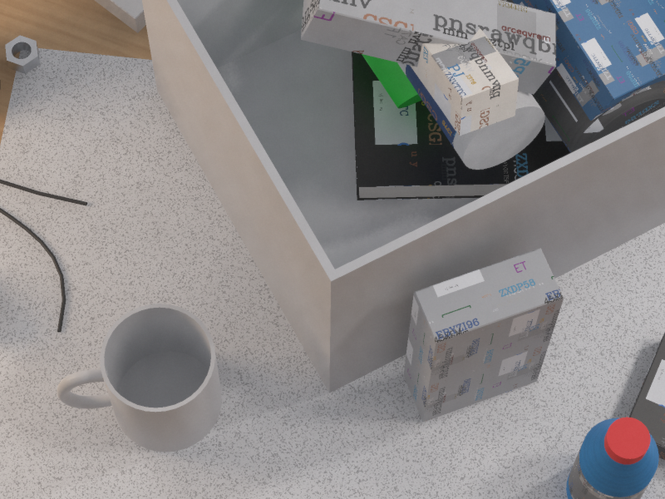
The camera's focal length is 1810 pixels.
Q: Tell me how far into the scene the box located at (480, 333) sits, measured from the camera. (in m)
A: About 1.24 meters
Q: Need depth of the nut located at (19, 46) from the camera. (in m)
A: About 1.50 meters
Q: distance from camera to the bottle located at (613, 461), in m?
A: About 1.25 meters
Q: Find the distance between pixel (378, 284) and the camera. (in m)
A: About 1.24 meters
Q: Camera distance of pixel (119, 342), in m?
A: About 1.33 meters
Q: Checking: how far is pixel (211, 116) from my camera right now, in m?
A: About 1.32 meters
